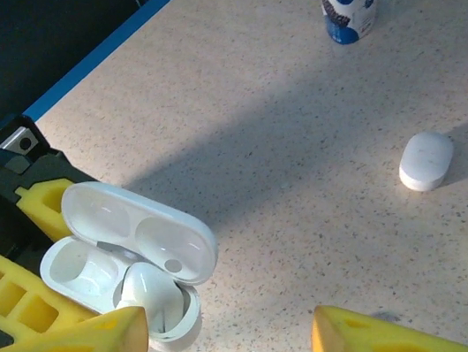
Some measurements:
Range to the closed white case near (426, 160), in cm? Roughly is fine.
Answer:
~32 cm
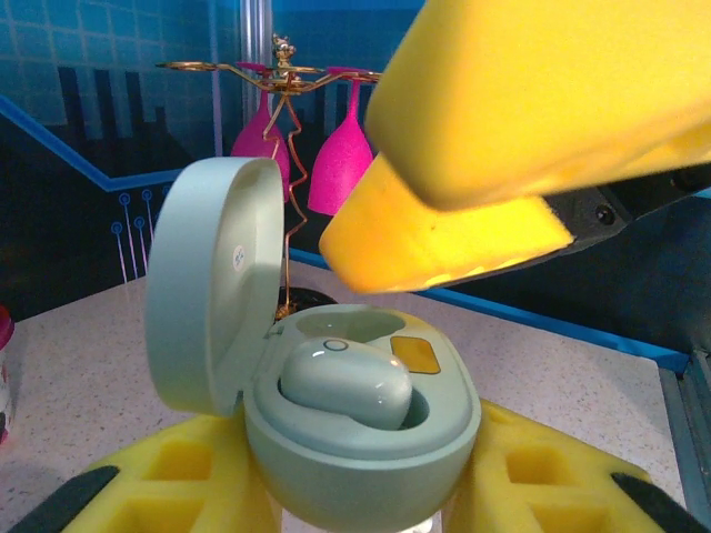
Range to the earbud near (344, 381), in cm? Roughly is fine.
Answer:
~6 cm
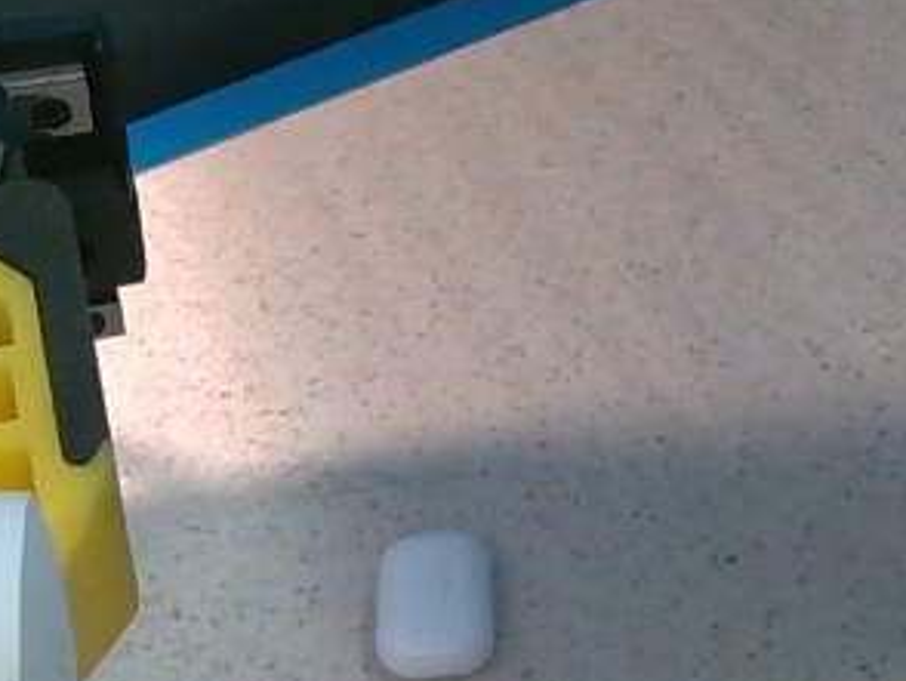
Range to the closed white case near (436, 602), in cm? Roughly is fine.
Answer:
~45 cm
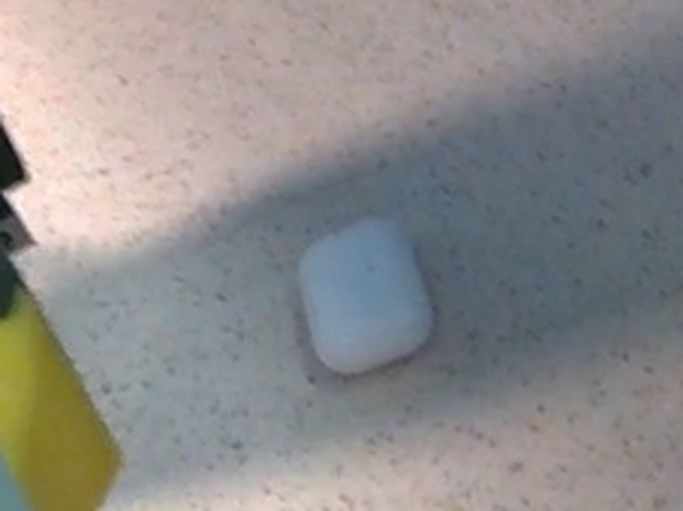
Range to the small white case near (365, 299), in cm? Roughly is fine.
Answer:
~42 cm
